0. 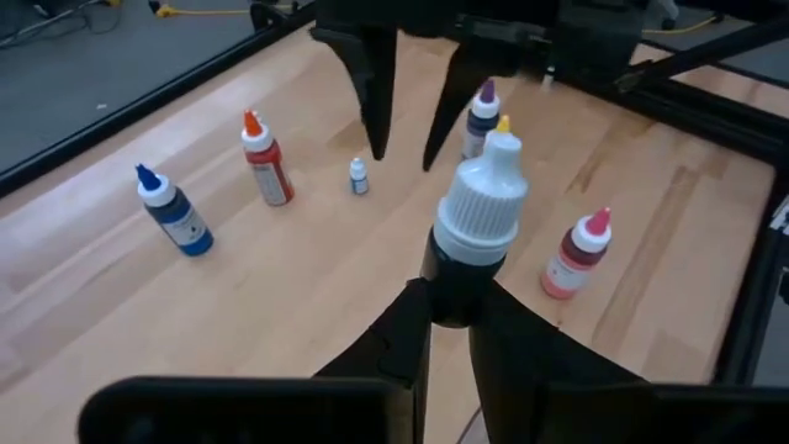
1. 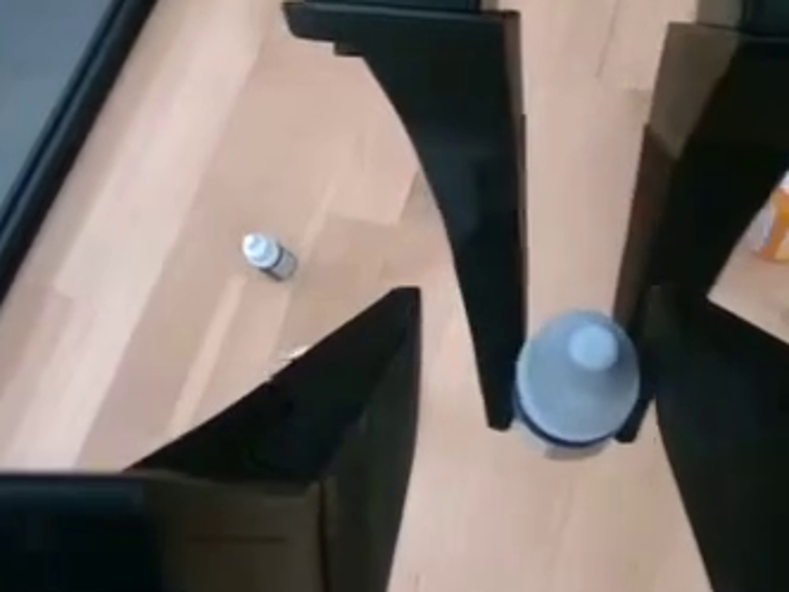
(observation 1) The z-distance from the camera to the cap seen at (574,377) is 10.6 centimeters.
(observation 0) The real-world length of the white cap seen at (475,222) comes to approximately 2.8 centimeters.
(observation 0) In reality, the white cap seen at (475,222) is 1.5 centimeters wide.
